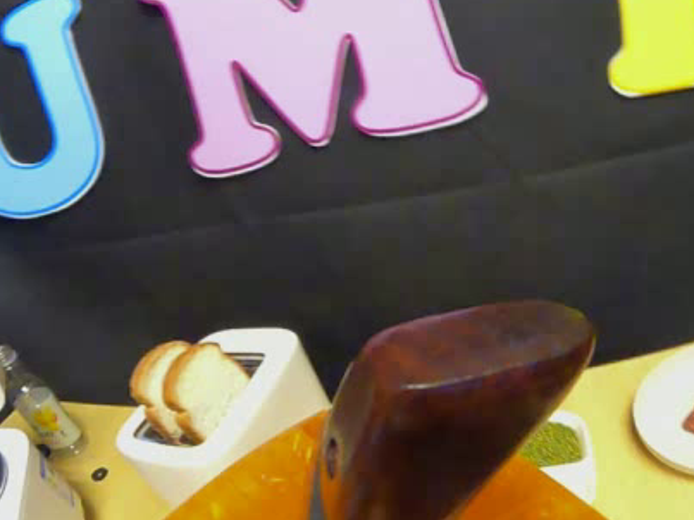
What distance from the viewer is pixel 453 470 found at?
7.0 cm

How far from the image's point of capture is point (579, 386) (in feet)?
1.83

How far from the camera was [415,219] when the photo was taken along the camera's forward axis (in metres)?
0.65

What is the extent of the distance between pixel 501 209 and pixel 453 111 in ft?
0.48

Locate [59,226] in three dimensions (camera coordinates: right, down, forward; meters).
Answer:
(-0.398, -0.037, 0.694)

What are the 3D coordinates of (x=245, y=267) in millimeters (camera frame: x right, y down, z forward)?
(-130, 14, 703)

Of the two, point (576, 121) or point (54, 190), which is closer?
point (576, 121)

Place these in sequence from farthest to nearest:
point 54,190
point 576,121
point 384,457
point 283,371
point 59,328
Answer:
point 59,328 → point 54,190 → point 576,121 → point 283,371 → point 384,457

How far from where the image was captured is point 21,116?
24.08 inches

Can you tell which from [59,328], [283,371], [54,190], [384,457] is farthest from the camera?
[59,328]

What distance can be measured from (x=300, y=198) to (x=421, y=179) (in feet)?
0.48

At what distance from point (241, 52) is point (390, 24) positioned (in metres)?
0.17

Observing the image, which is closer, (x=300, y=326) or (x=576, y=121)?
(x=576, y=121)

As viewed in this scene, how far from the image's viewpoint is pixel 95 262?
714 millimetres

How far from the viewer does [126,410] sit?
0.75 metres

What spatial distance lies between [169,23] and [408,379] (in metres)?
0.64

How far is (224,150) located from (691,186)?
0.59 m

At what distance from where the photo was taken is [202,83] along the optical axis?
599mm

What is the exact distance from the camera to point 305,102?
1.970 ft

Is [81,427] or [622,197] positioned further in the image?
[81,427]

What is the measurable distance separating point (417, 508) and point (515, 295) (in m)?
0.64

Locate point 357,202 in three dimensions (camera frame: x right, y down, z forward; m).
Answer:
(0.012, -0.077, 0.649)

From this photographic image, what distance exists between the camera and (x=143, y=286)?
0.73m
